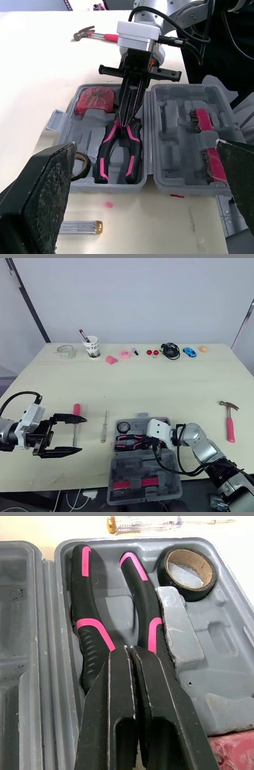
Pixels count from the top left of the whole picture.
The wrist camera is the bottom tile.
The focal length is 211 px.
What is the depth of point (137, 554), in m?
0.146
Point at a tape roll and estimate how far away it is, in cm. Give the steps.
Pixel: (193, 593)
Edges: (163, 558), (212, 588)
Size in pixels = √((212 − 163)² + (588 − 558)²) = 57 px
True size ≈ 3.8 cm
Distance from the camera = focal length × true size ÷ size in pixels = 211 × 3.8 ÷ 57 = 14.1 cm
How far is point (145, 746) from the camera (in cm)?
5.9
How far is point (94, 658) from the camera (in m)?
0.099
